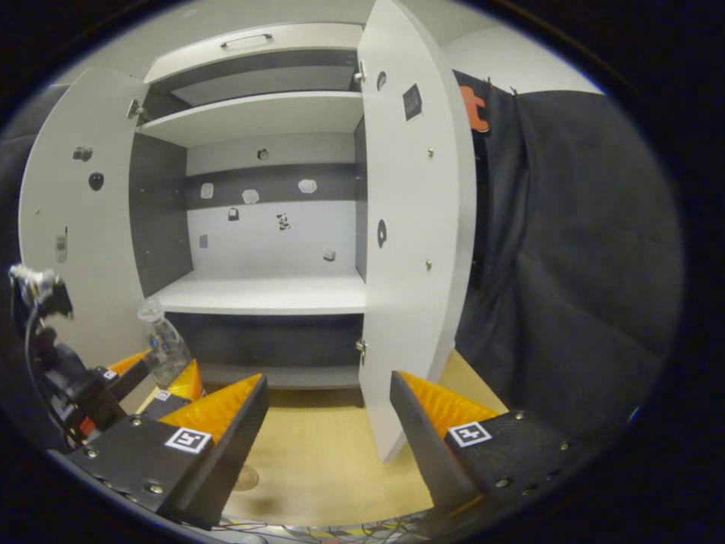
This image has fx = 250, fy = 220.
Query: Tell me the distance from the viewpoint to the surface at (465, 375).
Result: Estimated at 65.5 cm.
Query: Tell me the distance from the viewpoint to the surface at (387, 392).
Result: Estimated at 29.1 cm.
Query: Tell me the distance from the viewpoint to the surface at (514, 188).
Result: Estimated at 74.2 cm.
